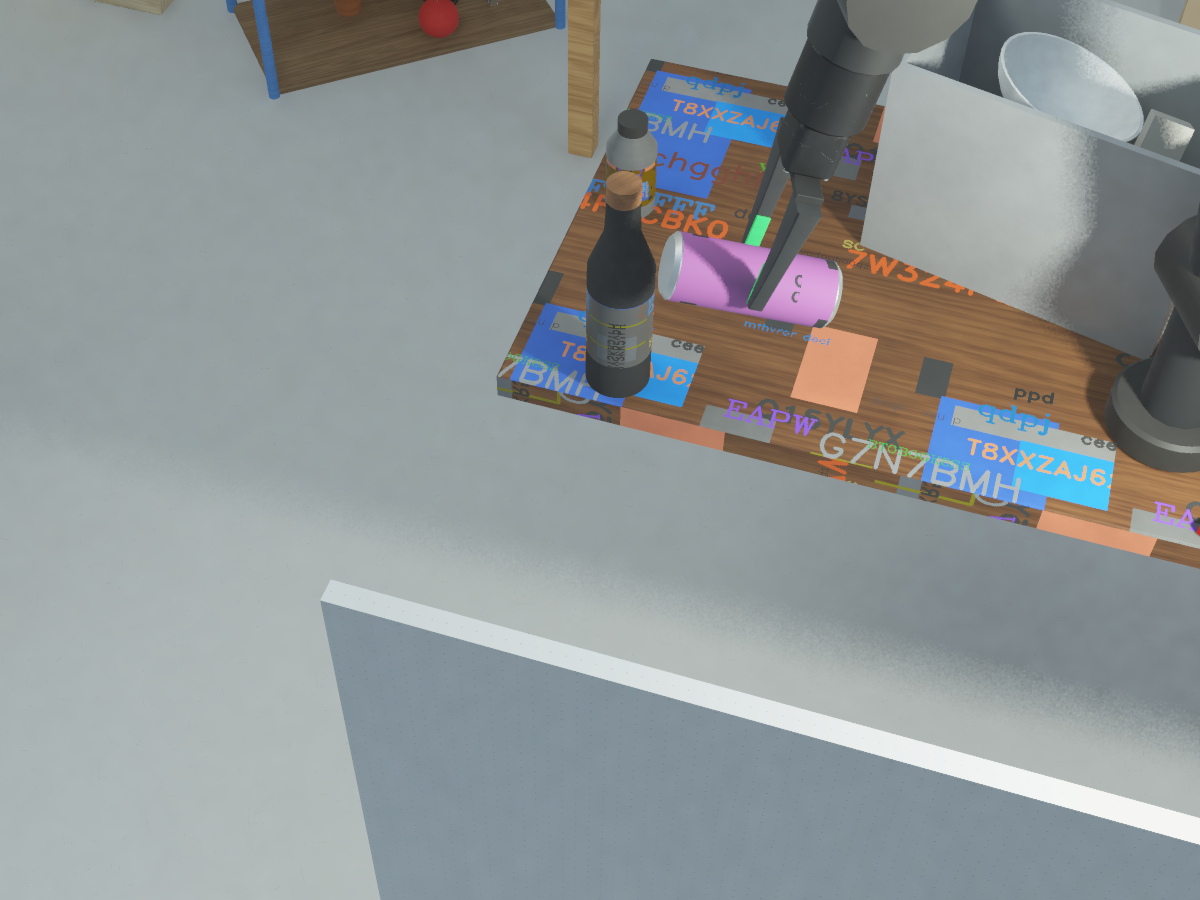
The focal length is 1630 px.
| deeper of the bottle located at 620,295 and the point at 1150,6 | the point at 1150,6 |
| the cube located at 1165,135 depth (from camera) | 1.5 meters |
| estimated 3D distance, the bowl located at 1068,84 to the point at 302,51 | 2.0 meters |
| camera range to the bowl located at 1068,84 | 1.6 meters |
